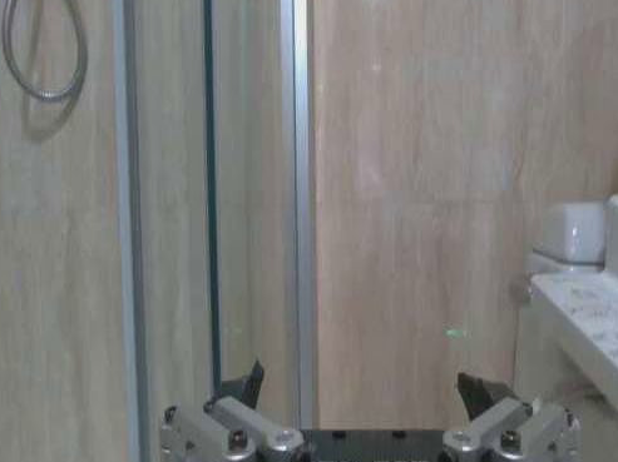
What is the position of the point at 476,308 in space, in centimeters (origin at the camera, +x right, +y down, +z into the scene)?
(28.0, 9.7, 65.4)

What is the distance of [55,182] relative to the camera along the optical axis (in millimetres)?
808

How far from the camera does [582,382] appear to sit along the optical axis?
452mm

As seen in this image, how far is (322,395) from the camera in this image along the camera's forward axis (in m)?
0.692

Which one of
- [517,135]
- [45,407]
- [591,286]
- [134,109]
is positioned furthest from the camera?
[45,407]

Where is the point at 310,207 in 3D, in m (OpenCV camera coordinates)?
(0.001, -0.029, 0.673)

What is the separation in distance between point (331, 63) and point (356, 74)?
48mm

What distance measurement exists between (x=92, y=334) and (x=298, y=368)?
0.411 meters

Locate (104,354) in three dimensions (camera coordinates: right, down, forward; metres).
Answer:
(-0.382, 0.175, 0.784)

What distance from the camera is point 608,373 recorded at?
0.306m

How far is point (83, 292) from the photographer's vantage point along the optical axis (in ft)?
2.596

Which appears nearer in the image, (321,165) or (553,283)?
(553,283)

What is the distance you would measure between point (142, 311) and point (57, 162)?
65.9 cm

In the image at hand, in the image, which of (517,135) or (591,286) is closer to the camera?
(591,286)

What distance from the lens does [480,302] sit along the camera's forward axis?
653 millimetres

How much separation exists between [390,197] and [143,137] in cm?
48.4

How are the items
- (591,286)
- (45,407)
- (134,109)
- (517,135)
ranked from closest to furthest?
(134,109)
(591,286)
(517,135)
(45,407)

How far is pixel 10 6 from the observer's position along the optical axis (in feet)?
2.663

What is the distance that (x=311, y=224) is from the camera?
2.223 ft

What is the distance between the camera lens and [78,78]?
2.632ft

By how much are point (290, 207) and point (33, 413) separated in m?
0.576

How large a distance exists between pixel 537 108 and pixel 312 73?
38.8 cm

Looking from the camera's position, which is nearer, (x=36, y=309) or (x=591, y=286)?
(x=591, y=286)
